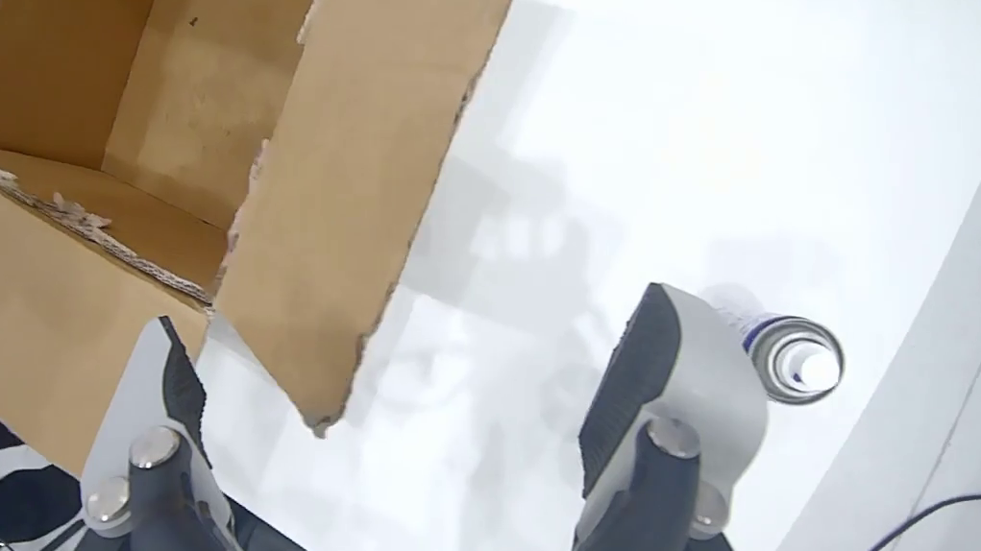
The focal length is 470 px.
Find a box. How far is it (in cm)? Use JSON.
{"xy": [180, 33], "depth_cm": 42.5}
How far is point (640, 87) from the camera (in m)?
0.321
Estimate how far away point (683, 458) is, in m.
0.074
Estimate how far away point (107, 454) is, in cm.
8.2
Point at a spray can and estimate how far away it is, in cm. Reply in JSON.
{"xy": [795, 353], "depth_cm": 20.5}
